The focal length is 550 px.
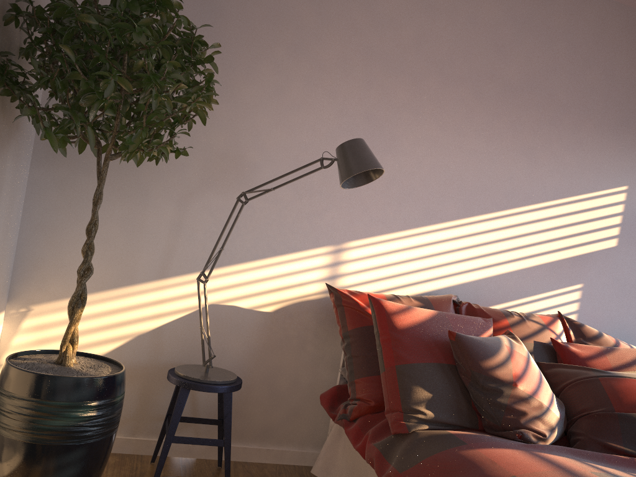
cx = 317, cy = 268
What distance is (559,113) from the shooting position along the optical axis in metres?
3.22

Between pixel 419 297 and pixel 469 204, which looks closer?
pixel 419 297

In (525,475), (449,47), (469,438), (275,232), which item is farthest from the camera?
(449,47)

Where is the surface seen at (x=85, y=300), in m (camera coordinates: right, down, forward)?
(-0.87, 0.12, 2.05)

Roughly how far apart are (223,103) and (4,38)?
3.35ft

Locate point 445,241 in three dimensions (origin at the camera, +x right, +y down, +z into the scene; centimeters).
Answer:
(71, -15, 307)

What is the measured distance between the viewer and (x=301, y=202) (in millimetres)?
2830

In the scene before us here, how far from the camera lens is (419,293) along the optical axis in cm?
305

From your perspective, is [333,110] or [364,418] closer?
[364,418]

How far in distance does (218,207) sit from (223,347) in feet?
2.30

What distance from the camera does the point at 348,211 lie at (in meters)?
2.90

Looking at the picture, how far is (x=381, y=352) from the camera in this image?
236 cm

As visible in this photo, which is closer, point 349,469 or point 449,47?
point 349,469

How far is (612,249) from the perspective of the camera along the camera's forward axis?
338 cm

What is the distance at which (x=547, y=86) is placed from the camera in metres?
3.18

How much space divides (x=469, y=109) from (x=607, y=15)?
3.57ft

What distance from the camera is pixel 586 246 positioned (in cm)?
333

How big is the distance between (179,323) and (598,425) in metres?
1.92

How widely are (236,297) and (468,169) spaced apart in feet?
4.82

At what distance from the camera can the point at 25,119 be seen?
7.50 ft

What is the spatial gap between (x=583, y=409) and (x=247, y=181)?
6.09 feet

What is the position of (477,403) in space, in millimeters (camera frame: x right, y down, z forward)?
(655, 551, 2253)

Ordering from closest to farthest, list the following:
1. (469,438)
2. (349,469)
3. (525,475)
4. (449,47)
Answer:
(525,475), (469,438), (349,469), (449,47)
